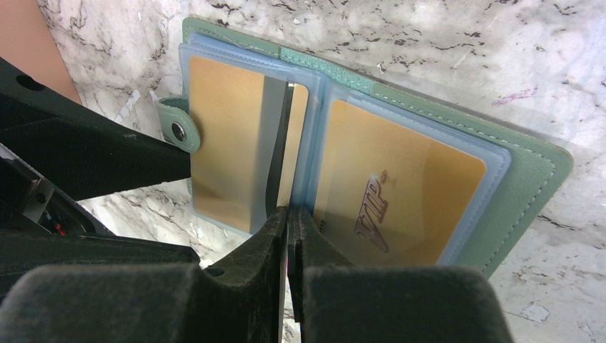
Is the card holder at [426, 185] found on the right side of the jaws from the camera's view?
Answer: yes
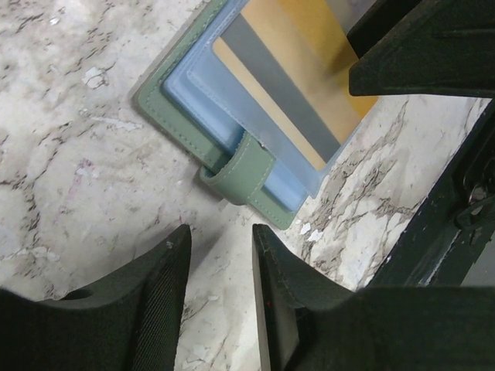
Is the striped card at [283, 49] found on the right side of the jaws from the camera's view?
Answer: yes
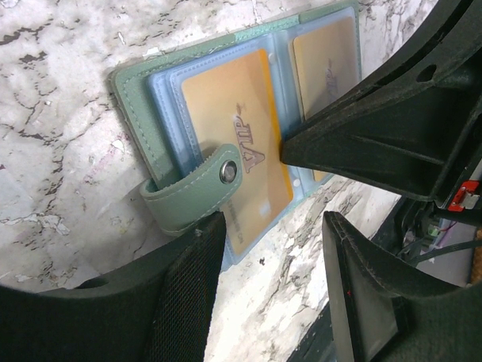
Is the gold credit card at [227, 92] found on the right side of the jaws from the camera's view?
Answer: no
